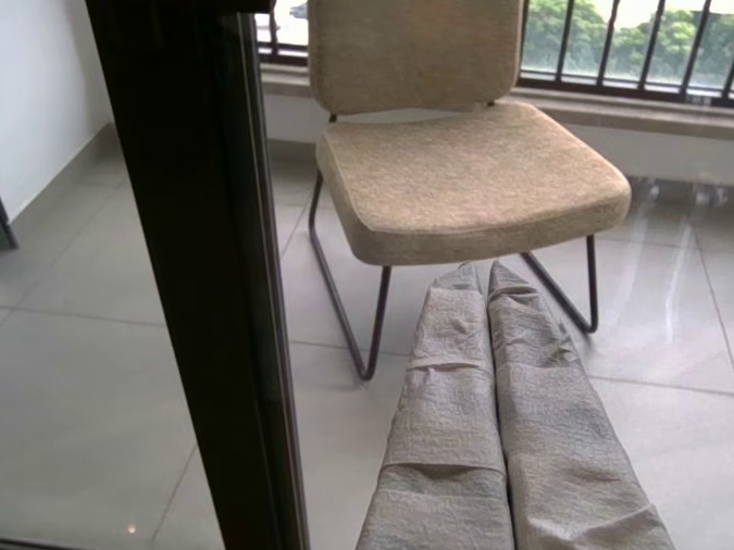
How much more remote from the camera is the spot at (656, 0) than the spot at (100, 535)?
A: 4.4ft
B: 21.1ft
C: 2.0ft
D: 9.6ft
C
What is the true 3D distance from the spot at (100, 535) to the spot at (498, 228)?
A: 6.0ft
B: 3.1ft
B
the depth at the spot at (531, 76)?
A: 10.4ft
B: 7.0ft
B
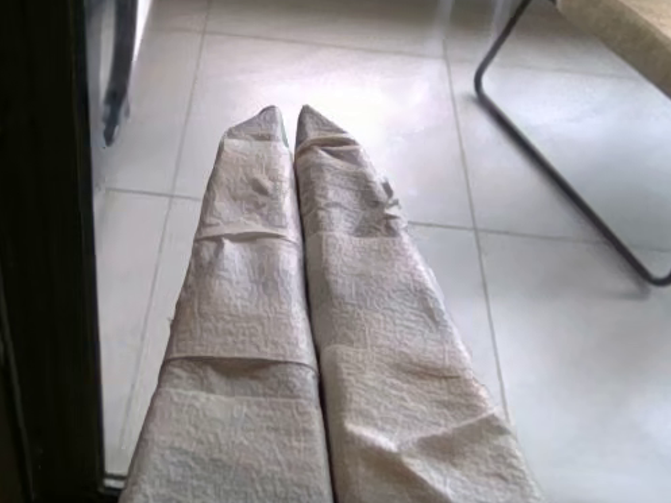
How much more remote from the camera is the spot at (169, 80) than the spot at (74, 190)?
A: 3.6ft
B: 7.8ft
A
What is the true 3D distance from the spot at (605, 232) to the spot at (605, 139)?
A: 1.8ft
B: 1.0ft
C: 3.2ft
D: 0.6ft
B
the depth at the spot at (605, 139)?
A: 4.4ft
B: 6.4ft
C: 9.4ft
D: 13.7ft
B
